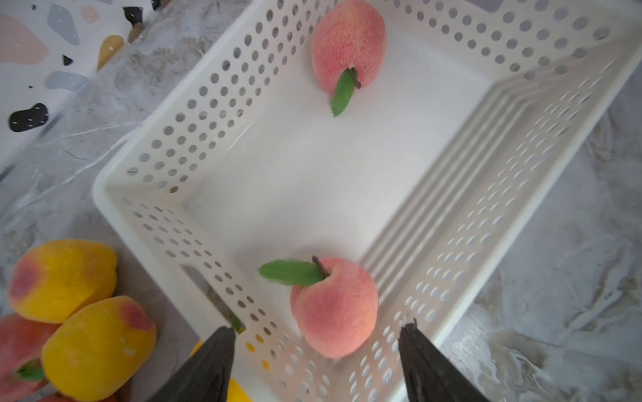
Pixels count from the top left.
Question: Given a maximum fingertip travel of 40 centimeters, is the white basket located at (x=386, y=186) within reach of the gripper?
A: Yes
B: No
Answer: A: Yes

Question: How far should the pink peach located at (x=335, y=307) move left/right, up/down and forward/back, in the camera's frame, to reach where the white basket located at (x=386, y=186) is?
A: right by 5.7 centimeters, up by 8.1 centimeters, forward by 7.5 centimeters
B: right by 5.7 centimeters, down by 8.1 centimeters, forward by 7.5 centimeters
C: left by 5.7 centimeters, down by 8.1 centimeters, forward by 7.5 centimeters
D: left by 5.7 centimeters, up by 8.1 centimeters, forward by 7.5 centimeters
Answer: A: right by 5.7 centimeters, up by 8.1 centimeters, forward by 7.5 centimeters

